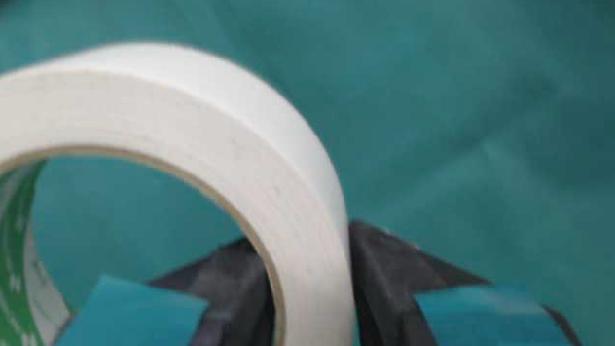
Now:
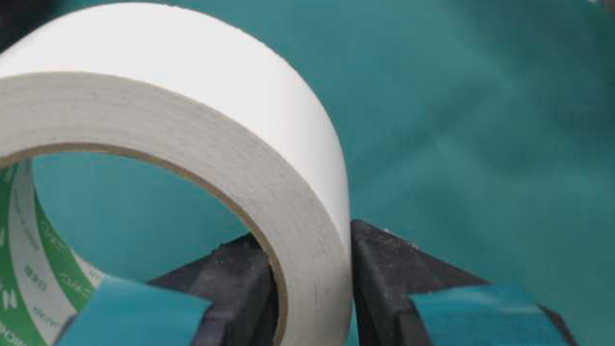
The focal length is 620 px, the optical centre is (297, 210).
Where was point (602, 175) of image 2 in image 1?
out of view
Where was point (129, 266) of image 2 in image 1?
[135, 260]
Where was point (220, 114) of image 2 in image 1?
moved
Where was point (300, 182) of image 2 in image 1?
moved
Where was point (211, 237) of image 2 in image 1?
[222, 234]
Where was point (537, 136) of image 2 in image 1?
[565, 151]
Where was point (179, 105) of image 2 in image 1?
moved
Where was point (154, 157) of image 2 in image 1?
moved
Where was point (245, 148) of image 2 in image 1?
moved
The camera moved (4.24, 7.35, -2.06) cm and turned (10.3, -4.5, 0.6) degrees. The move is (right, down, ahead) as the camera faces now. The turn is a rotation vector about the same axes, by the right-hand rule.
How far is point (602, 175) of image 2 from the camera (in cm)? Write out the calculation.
Same point in image 1: out of view, so can't triangulate
Depth ≈ 36.1 cm
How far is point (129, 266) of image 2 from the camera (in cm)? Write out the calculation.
Same point in image 1: (135, 260)
Lens distortion: small
Corrected for the turn = (135, 260) rotated by (-10.3, 4.5, -0.6) degrees = (183, 375)
Shift in y = 375 − 266 = 109 px
Pixels from centre = 375 − 210 = 165 px
Depth = (focal length × move down − pixels from centre × move ahead) ÷ shift = (620 × 7.35 − 165 × (-2.06)) ÷ 109 = (4557 − (-339.9)) ÷ 109 = 4896.9 ÷ 109 = 44.9 cm
